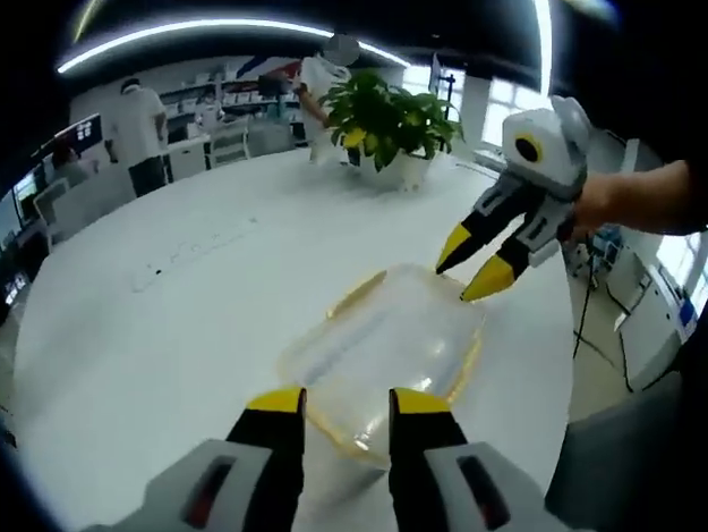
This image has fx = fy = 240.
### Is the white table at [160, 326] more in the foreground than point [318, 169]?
Yep.

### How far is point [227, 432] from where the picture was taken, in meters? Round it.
0.15

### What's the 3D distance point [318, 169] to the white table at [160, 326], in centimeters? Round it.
70

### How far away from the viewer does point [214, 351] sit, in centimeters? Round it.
21

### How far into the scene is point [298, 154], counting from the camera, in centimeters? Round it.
99

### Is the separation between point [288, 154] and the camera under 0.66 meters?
Nope.

